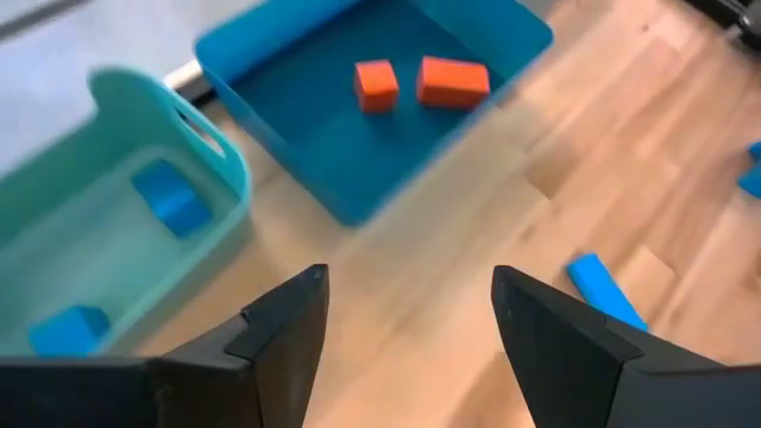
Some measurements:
The gripper backs away from the teal bin at (93, 255) by moving to the right.
For the small blue cube block at (178, 207) to be centred across the width of the image, it must move to the right.
